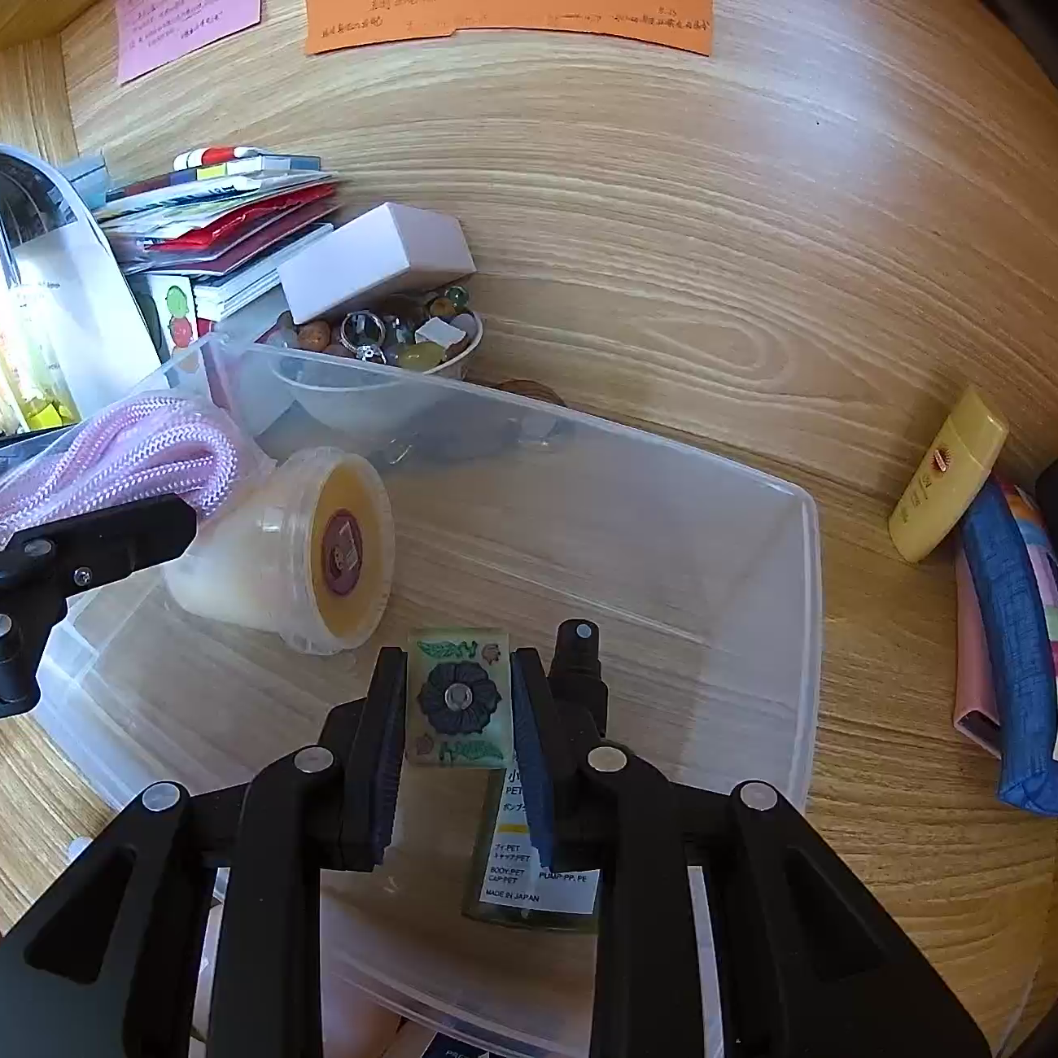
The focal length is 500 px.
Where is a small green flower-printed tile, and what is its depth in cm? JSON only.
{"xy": [459, 699], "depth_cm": 11.3}
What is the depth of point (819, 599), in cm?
10.5
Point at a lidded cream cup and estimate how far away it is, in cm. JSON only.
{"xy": [298, 561], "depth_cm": 13.6}
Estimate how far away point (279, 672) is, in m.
0.177
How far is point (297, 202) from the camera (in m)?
0.205
